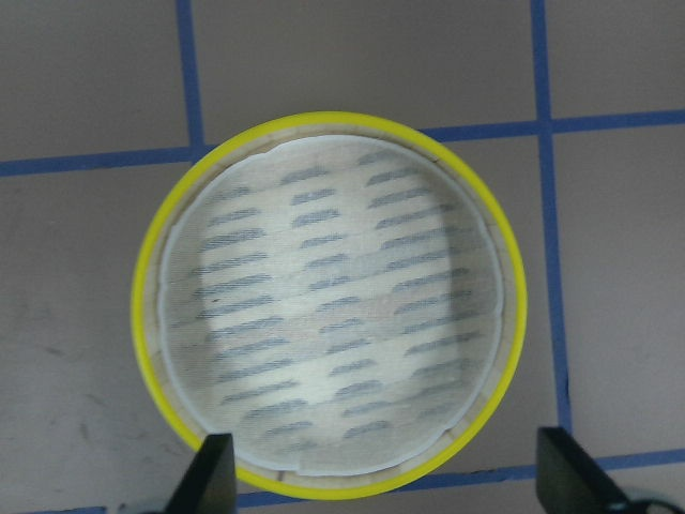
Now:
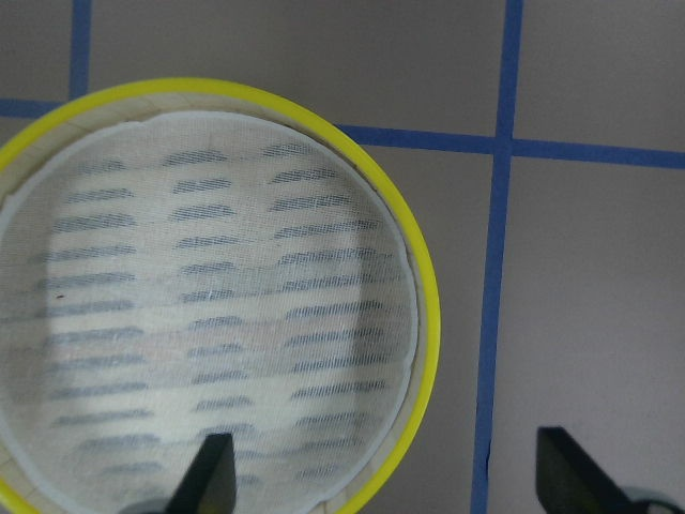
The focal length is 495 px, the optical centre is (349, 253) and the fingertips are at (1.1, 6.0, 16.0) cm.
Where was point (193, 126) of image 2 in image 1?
[301, 150]
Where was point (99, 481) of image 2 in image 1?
[266, 441]
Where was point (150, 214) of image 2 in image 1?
[276, 225]
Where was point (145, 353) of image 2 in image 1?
[287, 335]
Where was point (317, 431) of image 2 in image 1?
[431, 377]
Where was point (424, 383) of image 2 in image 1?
[518, 323]
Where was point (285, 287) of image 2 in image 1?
[389, 267]
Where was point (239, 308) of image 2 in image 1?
[355, 289]
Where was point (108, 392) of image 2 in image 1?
[262, 370]
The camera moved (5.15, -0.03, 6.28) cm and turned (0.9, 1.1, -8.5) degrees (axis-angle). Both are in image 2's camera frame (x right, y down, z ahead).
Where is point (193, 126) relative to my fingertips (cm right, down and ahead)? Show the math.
Same point in image 1: (301, 150)
Lens distortion: small
With the camera's turn undone = (301, 150) rotated by (-0.9, -1.1, 8.5) degrees = (307, 151)
Shift in x = 307 - 193 = 114 px
Pixels from centre = 307 - 349 = -42 px
Depth = (focal length * move right - pixels from centre * move ahead) / shift = (495 * 5.15 - (-42) * 6.28) / 114 = (2549.25 - (-263.76)) / 114 = 2813.01 / 114 = 24.7 cm
Right of the camera = (x - centre x) * depth / focal length = (193 - 349) * 24.7 / 495 = -7.8 cm
Down from the camera = (y - centre y) * depth / focal length = (126 - 253) * 24.7 / 495 = -6.3 cm
From the fingertips = (right, down, depth) - fingertips = (-7.8, -6.3, 24.7) - (1.1, 6.0, 16.0) = (-8.9, -12.3, 8.7) cm
If I closed now, would that point be between the fingertips? no
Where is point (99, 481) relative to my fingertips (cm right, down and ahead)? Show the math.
Same point in image 1: (266, 441)
Lens distortion: small
With the camera's turn undone = (266, 441) rotated by (-0.9, -1.1, 8.5) degrees = (228, 435)
Shift in x = 228 - 99 = 129 px
Pixels from centre = 228 - 349 = -121 px
Depth = (focal length * move right - pixels from centre * move ahead) / shift = (495 * 5.15 - (-121) * 6.28) / 129 = (2549.25 - (-759.88)) / 129 = 3309.13 / 129 = 25.7 cm
Right of the camera = (x - centre x) * depth / focal length = (99 - 349) * 25.7 / 495 = -13.0 cm
Down from the camera = (y - centre y) * depth / focal length = (481 - 253) * 25.7 / 495 = 11.8 cm
From the fingertips = (right, down, depth) - fingertips = (-13.0, 11.8, 25.7) - (1.1, 6.0, 16.0) = (-14.1, 5.8, 9.7) cm
If I closed now, would that point be between the fingertips? no
